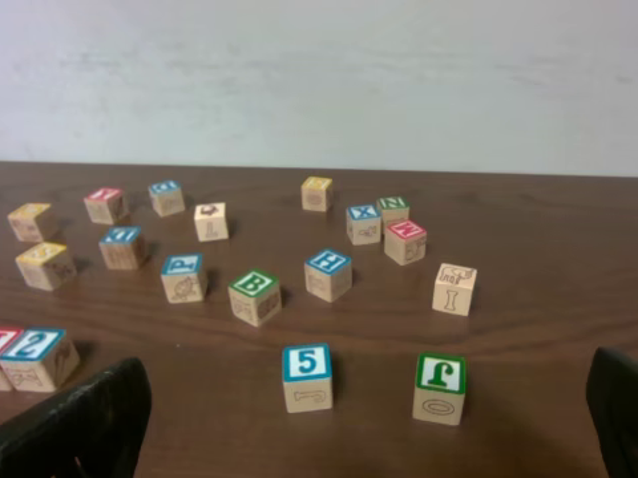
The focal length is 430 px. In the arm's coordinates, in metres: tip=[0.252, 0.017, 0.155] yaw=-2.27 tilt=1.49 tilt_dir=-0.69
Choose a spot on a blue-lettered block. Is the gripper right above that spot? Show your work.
Blue-lettered block: pixel (40, 359)
Spot straight below the gripper: below the picture
Error right in the picture ~ -0.210 m
Error up in the picture ~ 0.133 m
Picture right, in the arm's axes = (cos(yaw), sin(yaw)) = (cos(-2.27), sin(-2.27)) = (-0.644, -0.765)
Picture up, in the arm's axes = (-sin(yaw), cos(yaw)) = (0.765, -0.644)
Move = error right * picture right + error up * picture up = -0.210 * (-0.644, -0.765) + 0.133 * (0.765, -0.644) = (0.237, 0.075) m
New position = tip + move = (0.252, 0.017) + (0.237, 0.075) = (0.489, 0.092) m
Length of the move = sqrt(0.237**2 + 0.075**2) = 0.249 m
Lined up (within 0.02 m)? 0.249 >= 0.02, so no
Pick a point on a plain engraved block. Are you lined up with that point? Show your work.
Plain engraved block: pixel (457, 278)
Spot straight below the gripper: below the picture
Error right in the picture ~ 0.075 m
Error up in the picture ~ 0.224 m
Picture right, in the arm's axes = (cos(yaw), sin(yaw)) = (cos(-2.27), sin(-2.27)) = (-0.644, -0.765)
Picture up, in the arm's axes = (-sin(yaw), cos(yaw)) = (0.765, -0.644)
Move = error right * picture right + error up * picture up = 0.075 * (-0.644, -0.765) + 0.224 * (0.765, -0.644) = (0.123, -0.202) m
New position = tip + move = (0.252, 0.017) + (0.123, -0.202) = (0.375, -0.185) m
Length of the move = sqrt(0.123**2 + (-0.202)**2) = 0.237 m
Lined up (within 0.02 m)? 0.237 >= 0.02, so no
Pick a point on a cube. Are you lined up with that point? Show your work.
Cube: pixel (306, 380)
Spot straight below the gripper: below the picture
Error right in the picture ~ -0.036 m
Error up in the picture ~ 0.120 m
Picture right, in the arm's axes = (cos(yaw), sin(yaw)) = (cos(-2.27), sin(-2.27)) = (-0.644, -0.765)
Picture up, in the arm's axes = (-sin(yaw), cos(yaw)) = (0.765, -0.644)
Move = error right * picture right + error up * picture up = -0.036 * (-0.644, -0.765) + 0.120 * (0.765, -0.644) = (0.115, -0.050) m
New position = tip + move = (0.252, 0.017) + (0.115, -0.050) = (0.367, -0.033) m
Length of the move = sqrt(0.115**2 + (-0.050)**2) = 0.125 m
Lined up (within 0.02 m)? 0.125 >= 0.02, so no
